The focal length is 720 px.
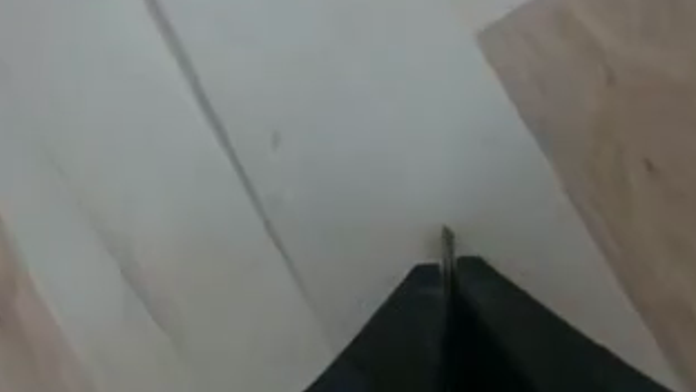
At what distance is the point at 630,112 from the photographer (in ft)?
0.320

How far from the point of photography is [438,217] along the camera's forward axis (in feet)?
0.349

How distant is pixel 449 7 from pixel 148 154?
54 millimetres

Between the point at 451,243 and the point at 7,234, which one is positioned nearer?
the point at 451,243

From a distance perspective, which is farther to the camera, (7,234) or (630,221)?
(7,234)

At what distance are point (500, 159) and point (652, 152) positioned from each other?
21mm

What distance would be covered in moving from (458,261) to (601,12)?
0.040 meters

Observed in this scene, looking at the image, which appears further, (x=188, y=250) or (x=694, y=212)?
(x=188, y=250)

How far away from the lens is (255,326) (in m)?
0.116

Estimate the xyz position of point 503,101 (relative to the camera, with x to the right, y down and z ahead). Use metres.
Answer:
(0.022, -0.014, 0.102)

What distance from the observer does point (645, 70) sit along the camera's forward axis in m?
0.097

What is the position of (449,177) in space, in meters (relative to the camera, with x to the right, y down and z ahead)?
(0.015, -0.003, 0.105)

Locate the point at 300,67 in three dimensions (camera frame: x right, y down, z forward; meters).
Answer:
(-0.007, -0.020, 0.111)

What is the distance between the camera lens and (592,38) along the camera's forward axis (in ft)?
0.323

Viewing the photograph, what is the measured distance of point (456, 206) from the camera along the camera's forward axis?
0.105 m

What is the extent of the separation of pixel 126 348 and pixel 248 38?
55mm

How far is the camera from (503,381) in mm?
77

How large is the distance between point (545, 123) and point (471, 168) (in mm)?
12

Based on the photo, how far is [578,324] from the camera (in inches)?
4.01

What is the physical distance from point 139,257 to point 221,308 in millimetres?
17

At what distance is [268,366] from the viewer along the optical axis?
116mm
